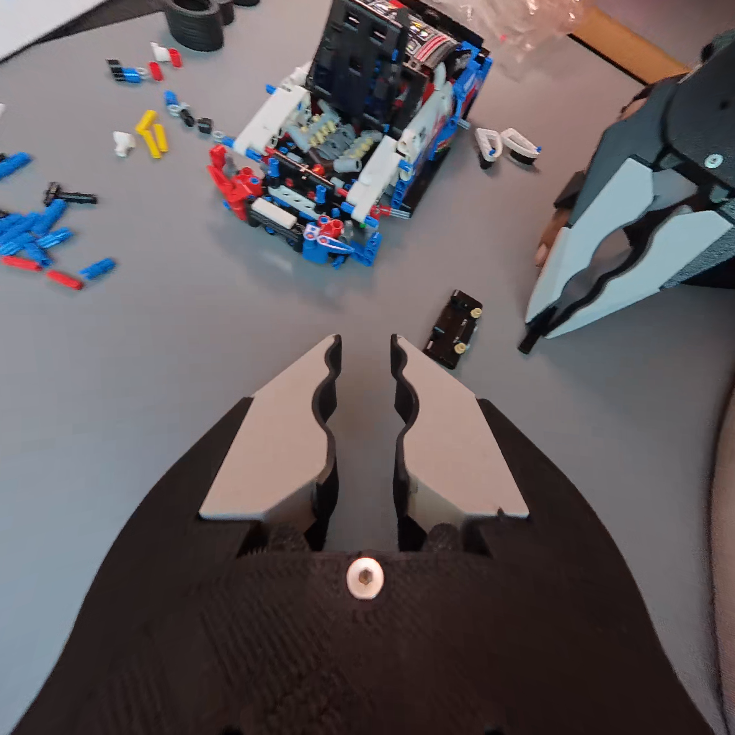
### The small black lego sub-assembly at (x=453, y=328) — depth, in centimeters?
The small black lego sub-assembly at (x=453, y=328) sits about 20.7 centimeters away.

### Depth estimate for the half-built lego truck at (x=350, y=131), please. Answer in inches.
I'd estimate 8.3 inches.

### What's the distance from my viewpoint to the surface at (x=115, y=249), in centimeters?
Its depth is about 17.6 centimeters.

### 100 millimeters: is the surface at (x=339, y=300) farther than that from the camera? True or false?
True.

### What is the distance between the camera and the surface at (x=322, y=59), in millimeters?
The camera is 184 millimeters from the surface at (x=322, y=59).

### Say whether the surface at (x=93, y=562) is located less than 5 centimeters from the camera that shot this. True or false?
False.

